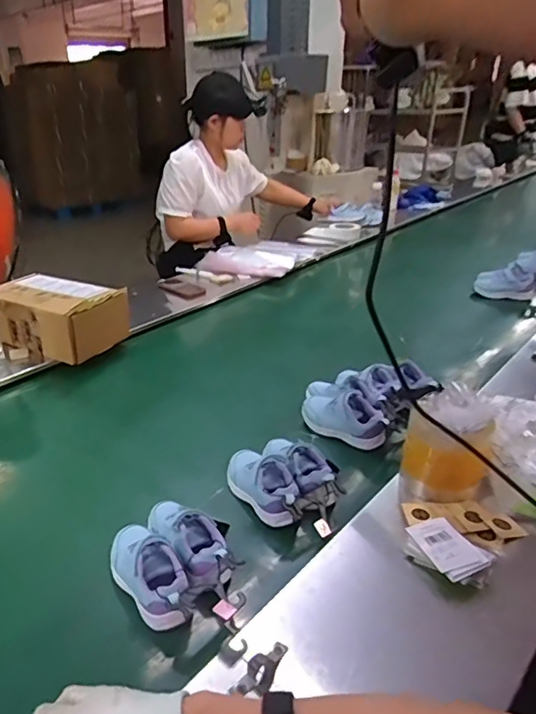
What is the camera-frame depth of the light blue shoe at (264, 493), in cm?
78.5
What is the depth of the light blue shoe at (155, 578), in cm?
64.1
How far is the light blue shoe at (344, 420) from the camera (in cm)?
93.5
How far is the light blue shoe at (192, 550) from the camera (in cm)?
68.6
